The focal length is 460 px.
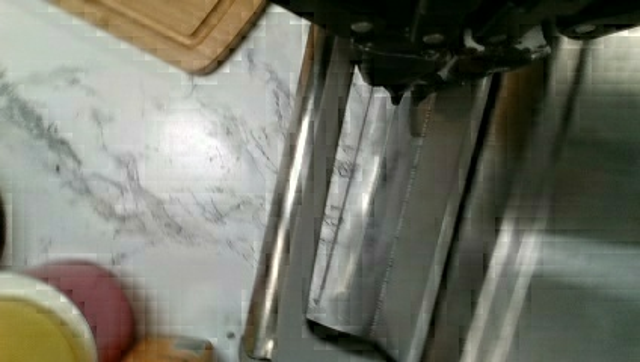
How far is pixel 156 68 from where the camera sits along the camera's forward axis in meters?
0.356

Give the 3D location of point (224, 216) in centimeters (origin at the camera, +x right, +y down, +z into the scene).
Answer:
(-8.0, 3.2, 36.4)

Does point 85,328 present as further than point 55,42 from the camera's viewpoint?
No

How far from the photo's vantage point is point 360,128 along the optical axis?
0.340 metres

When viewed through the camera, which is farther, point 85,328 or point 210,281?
point 210,281

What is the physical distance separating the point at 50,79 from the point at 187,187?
0.129 m

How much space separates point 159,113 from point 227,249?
117 millimetres

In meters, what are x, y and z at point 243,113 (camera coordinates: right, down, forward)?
(-0.065, -0.049, 0.363)

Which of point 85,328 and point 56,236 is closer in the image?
point 85,328

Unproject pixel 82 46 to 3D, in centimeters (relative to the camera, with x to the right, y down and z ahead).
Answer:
(-18.4, -9.8, 35.1)

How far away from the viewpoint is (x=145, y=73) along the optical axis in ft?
1.166

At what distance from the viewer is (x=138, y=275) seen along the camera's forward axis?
0.361 meters

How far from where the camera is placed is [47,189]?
354 mm

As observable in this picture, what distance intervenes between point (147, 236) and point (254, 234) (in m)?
0.082

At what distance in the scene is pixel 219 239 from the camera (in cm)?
36.4

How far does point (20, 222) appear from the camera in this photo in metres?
0.353

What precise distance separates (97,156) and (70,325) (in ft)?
0.436

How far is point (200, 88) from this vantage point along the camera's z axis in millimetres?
359

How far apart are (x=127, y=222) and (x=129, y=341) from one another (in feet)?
0.291

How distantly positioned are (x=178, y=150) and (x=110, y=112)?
5.7 centimetres

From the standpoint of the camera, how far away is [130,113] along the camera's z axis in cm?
35.6
